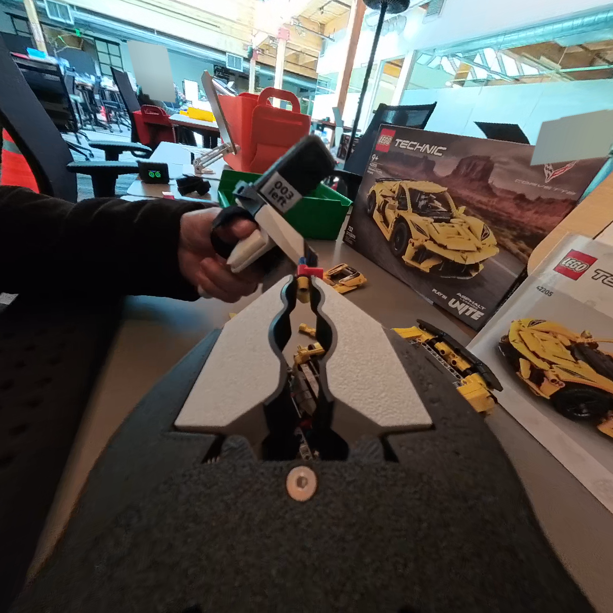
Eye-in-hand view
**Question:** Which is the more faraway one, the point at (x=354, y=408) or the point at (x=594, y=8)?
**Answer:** point at (x=594, y=8)

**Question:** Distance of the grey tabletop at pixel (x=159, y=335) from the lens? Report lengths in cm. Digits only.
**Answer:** 30.1

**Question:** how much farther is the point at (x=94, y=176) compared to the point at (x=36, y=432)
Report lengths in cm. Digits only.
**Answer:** 63.5

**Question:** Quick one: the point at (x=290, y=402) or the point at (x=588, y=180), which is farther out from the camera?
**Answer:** point at (x=588, y=180)

